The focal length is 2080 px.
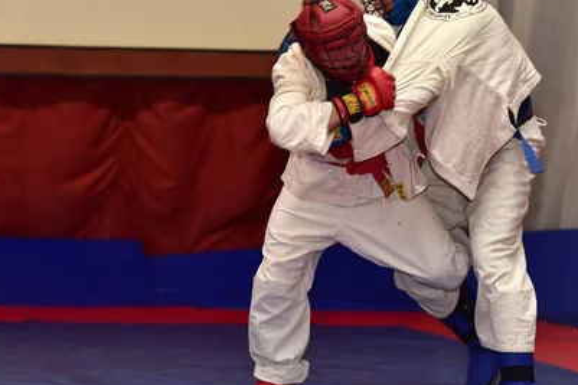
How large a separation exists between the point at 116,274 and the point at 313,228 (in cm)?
589

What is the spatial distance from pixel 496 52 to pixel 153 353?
3074 millimetres

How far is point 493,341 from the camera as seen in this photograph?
248 inches

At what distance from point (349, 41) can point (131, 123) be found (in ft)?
21.8

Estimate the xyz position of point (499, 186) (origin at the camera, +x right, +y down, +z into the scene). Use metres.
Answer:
(0.65, -0.02, 6.44)

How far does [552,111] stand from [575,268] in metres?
0.96

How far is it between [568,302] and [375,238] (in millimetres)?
6302

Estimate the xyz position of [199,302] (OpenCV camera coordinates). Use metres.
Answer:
(-0.53, 0.65, 12.31)

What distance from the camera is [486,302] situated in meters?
6.28

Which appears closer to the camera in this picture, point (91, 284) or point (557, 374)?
point (557, 374)

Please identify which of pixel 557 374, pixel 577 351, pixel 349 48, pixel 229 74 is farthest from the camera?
pixel 229 74

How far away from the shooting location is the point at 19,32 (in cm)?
1217

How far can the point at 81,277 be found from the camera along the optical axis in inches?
480

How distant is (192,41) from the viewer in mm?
12491

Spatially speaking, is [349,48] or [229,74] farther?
[229,74]

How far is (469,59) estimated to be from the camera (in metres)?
6.27

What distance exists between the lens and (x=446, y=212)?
22.8 feet

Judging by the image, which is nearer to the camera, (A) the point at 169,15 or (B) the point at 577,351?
(B) the point at 577,351

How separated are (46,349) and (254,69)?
11.7ft

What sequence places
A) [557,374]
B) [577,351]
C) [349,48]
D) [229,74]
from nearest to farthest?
[349,48]
[557,374]
[577,351]
[229,74]

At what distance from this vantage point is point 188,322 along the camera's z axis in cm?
1118

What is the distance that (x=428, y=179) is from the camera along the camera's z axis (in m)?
7.02

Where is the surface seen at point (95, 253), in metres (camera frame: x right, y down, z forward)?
(-1.14, 0.36, 12.25)
